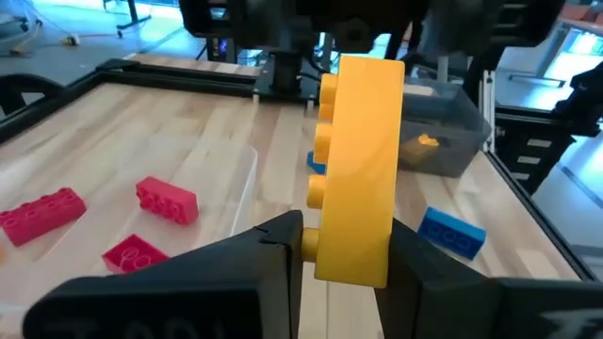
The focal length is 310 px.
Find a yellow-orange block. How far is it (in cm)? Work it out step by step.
Location: (357, 169)
Edges: (343, 282), (363, 57)
Apparent span = sqrt((363 - 343)^2 + (282 - 57)^2) = 226 px
True span ≈ 6.5 cm
Distance = focal length * true span / apparent span = 310 * 6.5 / 226 = 8.9 cm
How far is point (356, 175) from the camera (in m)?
0.09
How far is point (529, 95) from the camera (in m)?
3.10
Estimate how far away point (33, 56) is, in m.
2.71
